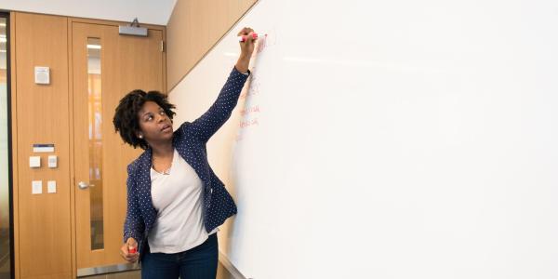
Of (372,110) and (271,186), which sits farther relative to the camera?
(271,186)

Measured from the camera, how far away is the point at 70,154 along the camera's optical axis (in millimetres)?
3127

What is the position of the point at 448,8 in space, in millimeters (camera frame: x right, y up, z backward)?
(250, 193, -527)

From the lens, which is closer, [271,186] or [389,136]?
[389,136]

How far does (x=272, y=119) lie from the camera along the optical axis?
1.08 metres

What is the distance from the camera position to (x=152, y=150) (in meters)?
1.47

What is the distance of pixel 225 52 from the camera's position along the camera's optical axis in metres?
1.50

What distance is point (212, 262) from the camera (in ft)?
4.76

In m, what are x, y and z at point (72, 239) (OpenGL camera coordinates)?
(-1.82, -0.88, -3.15)

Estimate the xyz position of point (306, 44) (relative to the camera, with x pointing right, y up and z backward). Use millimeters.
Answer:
(69, 239, -895)

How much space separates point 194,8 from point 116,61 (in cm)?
151

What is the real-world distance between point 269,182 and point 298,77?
1.14ft

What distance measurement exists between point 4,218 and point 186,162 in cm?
260

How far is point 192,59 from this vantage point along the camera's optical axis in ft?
7.44

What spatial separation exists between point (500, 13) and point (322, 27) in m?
0.42

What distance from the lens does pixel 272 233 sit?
1067mm

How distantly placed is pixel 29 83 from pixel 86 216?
1228 millimetres

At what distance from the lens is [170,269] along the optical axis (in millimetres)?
1442

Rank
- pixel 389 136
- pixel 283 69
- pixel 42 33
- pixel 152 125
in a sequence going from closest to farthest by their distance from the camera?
1. pixel 389 136
2. pixel 283 69
3. pixel 152 125
4. pixel 42 33

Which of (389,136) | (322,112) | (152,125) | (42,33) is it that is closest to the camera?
(389,136)

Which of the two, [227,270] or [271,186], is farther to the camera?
[227,270]

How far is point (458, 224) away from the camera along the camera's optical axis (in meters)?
0.52

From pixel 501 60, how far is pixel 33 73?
3492mm
